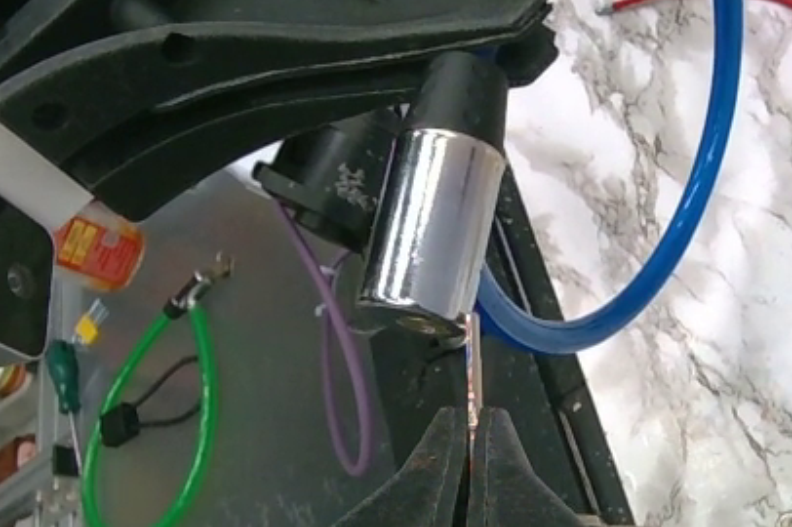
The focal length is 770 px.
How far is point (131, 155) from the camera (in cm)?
18.9
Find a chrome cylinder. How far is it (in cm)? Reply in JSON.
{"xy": [435, 211], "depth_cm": 15.7}
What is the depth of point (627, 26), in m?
0.540
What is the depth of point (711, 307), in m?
0.442
